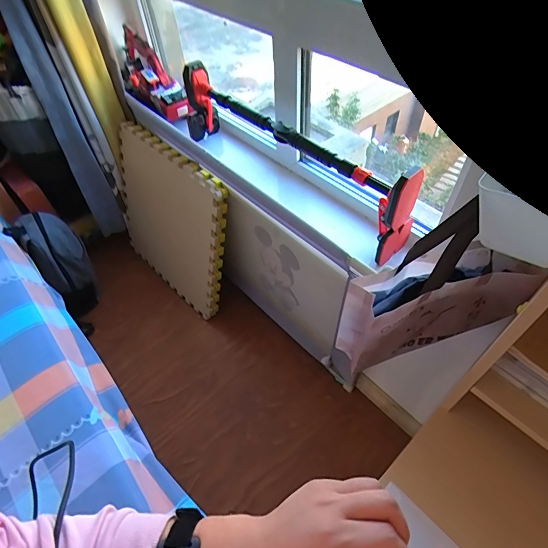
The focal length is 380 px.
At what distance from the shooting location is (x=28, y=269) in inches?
47.01

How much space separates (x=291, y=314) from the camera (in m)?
1.331

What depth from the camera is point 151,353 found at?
4.925ft

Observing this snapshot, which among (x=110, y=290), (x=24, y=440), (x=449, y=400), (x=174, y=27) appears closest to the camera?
(x=449, y=400)

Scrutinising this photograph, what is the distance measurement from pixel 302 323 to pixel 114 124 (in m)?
1.058

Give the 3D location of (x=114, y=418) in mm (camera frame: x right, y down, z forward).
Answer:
(-377, 343, 892)

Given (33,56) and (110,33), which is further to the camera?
(110,33)

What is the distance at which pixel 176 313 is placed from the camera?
5.365 ft

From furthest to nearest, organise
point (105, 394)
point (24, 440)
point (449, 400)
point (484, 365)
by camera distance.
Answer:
point (105, 394) → point (24, 440) → point (449, 400) → point (484, 365)

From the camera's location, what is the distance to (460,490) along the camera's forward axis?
0.597m

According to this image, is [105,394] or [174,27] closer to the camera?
[105,394]

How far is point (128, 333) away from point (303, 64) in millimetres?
1191

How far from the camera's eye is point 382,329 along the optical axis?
558 millimetres

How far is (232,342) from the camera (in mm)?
1501

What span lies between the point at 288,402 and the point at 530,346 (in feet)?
3.309

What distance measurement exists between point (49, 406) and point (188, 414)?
551mm

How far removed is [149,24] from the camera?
4.604 ft

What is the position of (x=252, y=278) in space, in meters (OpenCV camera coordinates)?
(-0.082, 0.015, 1.416)

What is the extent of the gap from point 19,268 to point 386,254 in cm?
108.8

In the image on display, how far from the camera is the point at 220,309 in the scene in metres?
1.539

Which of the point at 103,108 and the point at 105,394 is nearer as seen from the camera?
the point at 105,394

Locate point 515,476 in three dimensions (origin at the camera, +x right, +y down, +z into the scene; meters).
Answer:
(0.382, 0.321, 0.597)

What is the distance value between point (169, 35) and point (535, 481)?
1.761 meters
